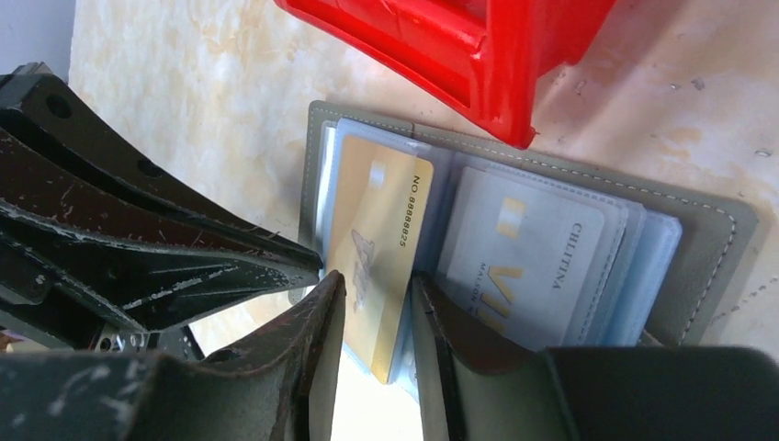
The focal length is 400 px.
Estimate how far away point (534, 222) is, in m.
0.112
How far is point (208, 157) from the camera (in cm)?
26.3
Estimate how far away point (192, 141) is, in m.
0.277
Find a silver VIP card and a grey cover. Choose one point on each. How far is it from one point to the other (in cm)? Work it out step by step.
Silver VIP card: at (523, 233), depth ≈ 11.5 cm
Grey cover: at (717, 220), depth ≈ 9.8 cm
Difference in the image plane ≈ 4.3 cm
Depth difference = 11.5 - 9.8 = 1.7 cm
Straight-line distance = √(difference in the image plane² + depth difference²) = √(4.3² + 1.7²) = 4.6 cm
